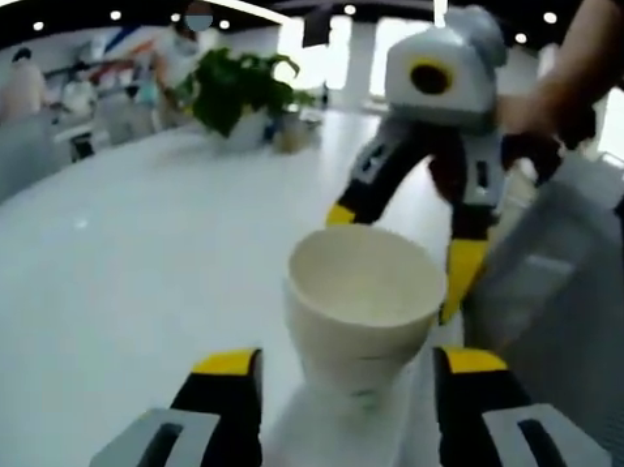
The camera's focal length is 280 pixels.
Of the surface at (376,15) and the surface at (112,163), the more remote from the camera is the surface at (376,15).
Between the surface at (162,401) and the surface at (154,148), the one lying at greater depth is the surface at (154,148).
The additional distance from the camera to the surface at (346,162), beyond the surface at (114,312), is 17.8 inches.
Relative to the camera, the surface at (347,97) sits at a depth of 192.6 inches.
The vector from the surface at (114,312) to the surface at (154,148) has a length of 31.4 inches.
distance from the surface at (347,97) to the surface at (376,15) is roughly 72.5 inches
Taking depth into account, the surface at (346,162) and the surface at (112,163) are 28.1 inches apart.
